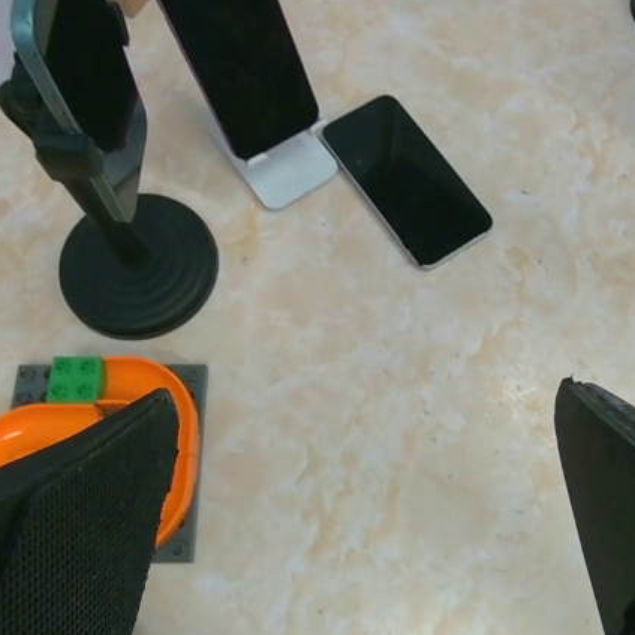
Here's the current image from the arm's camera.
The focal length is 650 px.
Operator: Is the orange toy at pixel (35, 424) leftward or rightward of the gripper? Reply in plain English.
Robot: The lateral correction needed for the orange toy at pixel (35, 424) is to the left.
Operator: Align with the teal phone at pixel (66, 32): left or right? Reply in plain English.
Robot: In this image, the teal phone at pixel (66, 32) sits on the gripper's left.
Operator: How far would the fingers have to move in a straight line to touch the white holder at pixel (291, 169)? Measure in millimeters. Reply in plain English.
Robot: Straight-line range from the fingertips to the white holder at pixel (291, 169): 382 mm.
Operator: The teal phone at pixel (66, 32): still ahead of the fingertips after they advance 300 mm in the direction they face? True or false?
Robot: False.
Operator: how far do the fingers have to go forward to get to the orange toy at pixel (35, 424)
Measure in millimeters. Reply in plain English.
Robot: The orange toy at pixel (35, 424) lies ahead of the gripper tips, along the gripper axis, by 126 mm.
